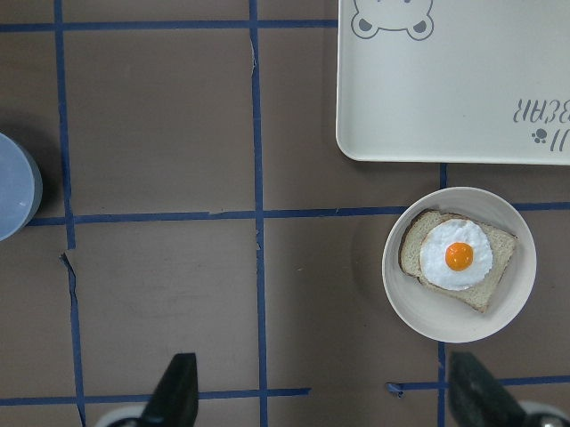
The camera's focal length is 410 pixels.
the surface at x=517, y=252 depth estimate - 534 millimetres.
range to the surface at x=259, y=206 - 532 millimetres.
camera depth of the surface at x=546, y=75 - 531 millimetres.
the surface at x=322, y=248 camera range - 539 millimetres.
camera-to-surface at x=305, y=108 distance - 526 millimetres.
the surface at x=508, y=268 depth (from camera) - 538 millimetres.
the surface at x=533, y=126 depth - 535 millimetres.
